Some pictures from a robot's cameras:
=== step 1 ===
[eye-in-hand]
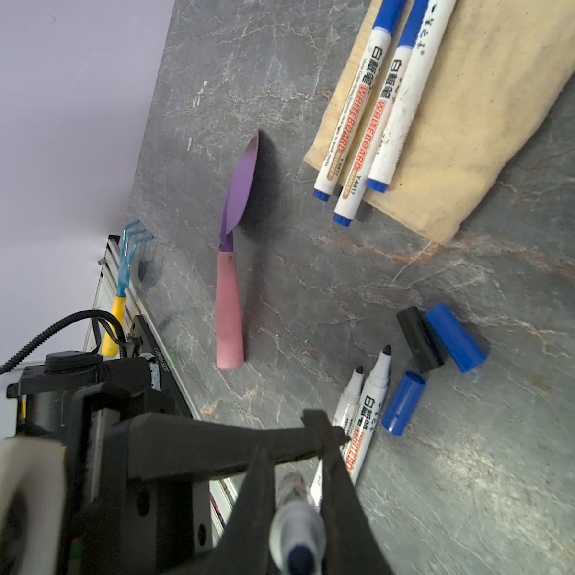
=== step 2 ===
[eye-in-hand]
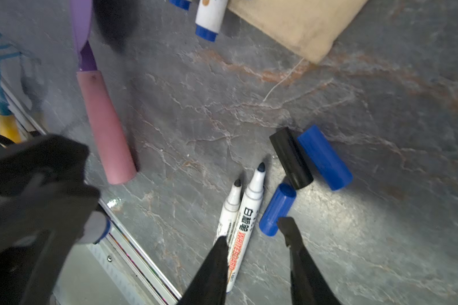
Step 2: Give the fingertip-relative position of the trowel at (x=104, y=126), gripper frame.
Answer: Left by 136 millimeters, up by 17 millimeters, forward by 99 millimeters.
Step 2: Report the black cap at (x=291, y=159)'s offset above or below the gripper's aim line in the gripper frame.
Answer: Up by 26 millimeters.
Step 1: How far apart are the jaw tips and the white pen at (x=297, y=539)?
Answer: 33 millimeters.
